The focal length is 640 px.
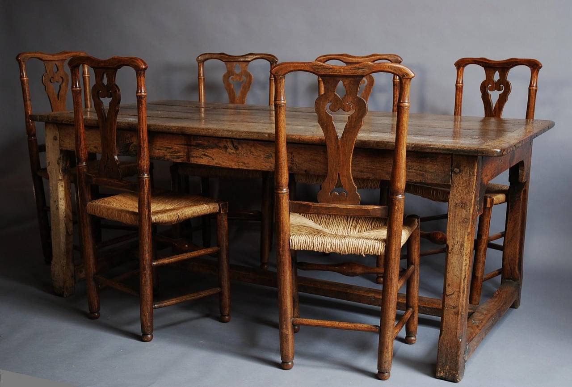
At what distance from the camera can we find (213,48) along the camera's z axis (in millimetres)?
4480

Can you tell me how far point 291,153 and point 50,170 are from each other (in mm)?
1338

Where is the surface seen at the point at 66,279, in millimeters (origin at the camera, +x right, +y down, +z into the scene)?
(-1097, 430, 3217)

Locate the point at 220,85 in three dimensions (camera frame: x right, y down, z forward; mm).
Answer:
(-453, -751, 4480)

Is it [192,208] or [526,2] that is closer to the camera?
[192,208]

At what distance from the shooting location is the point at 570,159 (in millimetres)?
3598

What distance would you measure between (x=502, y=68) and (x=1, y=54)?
13.0 ft

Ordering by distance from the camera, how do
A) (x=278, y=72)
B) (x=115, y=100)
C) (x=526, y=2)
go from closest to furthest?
(x=278, y=72) < (x=115, y=100) < (x=526, y=2)

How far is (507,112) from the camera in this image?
146 inches

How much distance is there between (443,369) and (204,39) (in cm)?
294

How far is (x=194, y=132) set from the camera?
269 centimetres

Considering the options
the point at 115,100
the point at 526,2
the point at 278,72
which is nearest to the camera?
the point at 278,72

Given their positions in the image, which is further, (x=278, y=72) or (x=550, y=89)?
(x=550, y=89)

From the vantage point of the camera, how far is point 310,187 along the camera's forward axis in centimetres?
429

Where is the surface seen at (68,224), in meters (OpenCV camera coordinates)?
(-1.08, 0.15, 3.20)

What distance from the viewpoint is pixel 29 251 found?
156 inches

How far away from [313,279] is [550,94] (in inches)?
66.7

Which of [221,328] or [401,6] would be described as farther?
[401,6]

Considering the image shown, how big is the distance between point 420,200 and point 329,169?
1897mm

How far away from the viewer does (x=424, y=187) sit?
3.02 metres

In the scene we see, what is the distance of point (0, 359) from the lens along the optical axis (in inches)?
101

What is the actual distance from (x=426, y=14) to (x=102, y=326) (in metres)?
2.50

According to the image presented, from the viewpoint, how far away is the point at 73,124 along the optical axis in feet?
9.79
